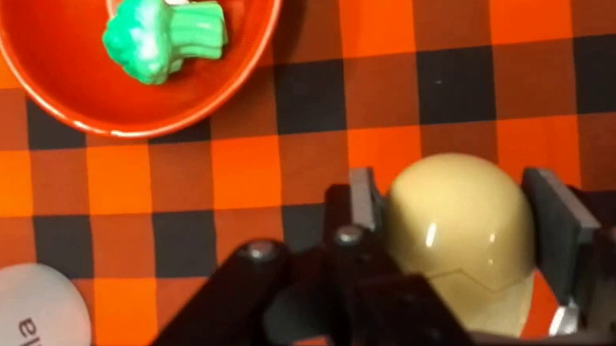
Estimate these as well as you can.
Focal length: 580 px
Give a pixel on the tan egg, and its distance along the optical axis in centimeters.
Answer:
(460, 234), 14.2 centimeters
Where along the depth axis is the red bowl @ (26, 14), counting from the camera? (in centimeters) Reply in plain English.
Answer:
The depth of the red bowl @ (26, 14) is 32.1 centimeters.
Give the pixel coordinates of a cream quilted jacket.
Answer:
No cream quilted jacket in view, so I can't say.
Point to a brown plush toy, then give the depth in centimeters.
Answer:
I don't see any brown plush toy in this image.
